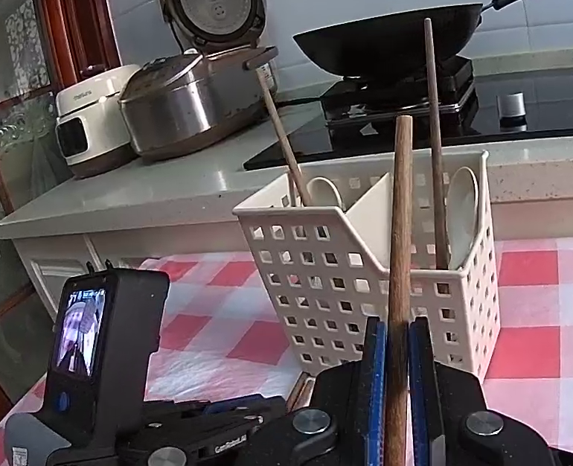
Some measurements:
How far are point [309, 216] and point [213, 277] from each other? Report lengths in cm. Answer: about 33 centimetres
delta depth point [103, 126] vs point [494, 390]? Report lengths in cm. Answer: about 73 centimetres
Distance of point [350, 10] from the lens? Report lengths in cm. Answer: about 97 centimetres
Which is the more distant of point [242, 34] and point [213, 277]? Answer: point [242, 34]
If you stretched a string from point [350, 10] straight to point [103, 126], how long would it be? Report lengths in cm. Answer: about 63 centimetres
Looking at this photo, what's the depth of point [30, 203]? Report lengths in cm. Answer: about 107 centimetres
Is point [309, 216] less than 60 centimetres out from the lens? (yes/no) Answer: yes
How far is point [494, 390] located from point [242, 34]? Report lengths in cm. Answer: about 98 centimetres
